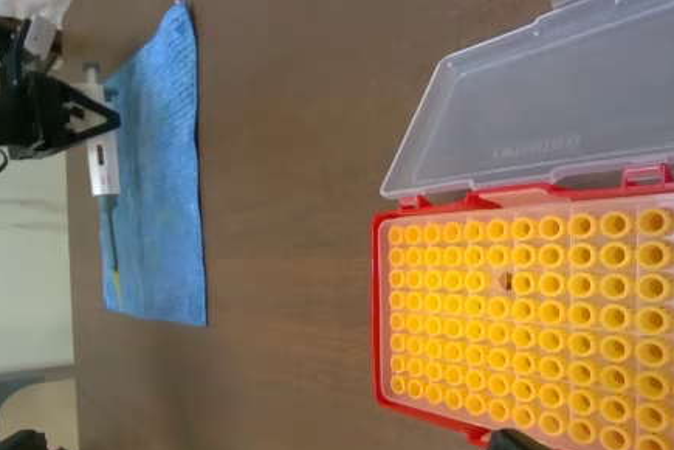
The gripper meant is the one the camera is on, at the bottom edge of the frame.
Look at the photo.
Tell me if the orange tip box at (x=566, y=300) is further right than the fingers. yep
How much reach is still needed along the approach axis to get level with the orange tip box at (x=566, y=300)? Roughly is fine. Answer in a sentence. To be level with the orange tip box at (x=566, y=300), the gripper must still advance 6 cm.
